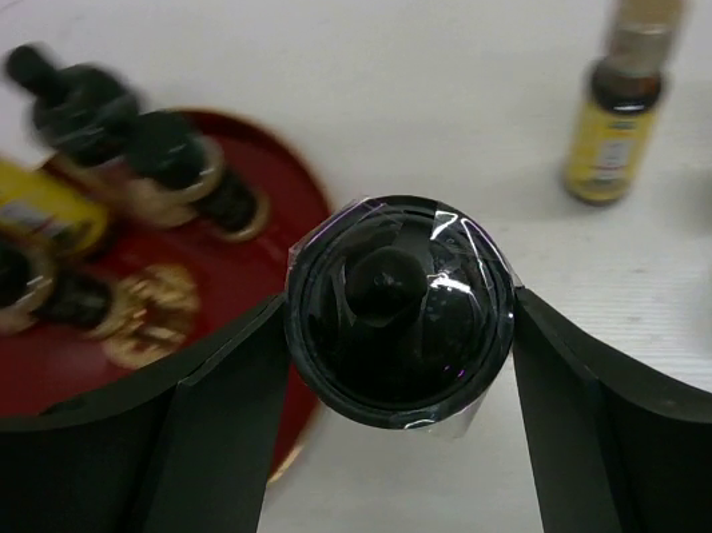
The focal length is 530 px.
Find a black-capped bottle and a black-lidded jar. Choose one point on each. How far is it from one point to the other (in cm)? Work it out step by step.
Black-capped bottle: at (168, 154), depth ≈ 27.1 cm
Black-lidded jar: at (400, 287), depth ≈ 12.0 cm
Offset across the image ≈ 13.7 cm
Depth offset = 27.1 - 12.0 = 15.1 cm
Total distance = sqrt(offset across the image^2 + depth offset^2) = sqrt(13.7^2 + 15.1^2) = 20.4 cm
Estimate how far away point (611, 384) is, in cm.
8.1
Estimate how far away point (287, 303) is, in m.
0.136
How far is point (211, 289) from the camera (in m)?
0.356
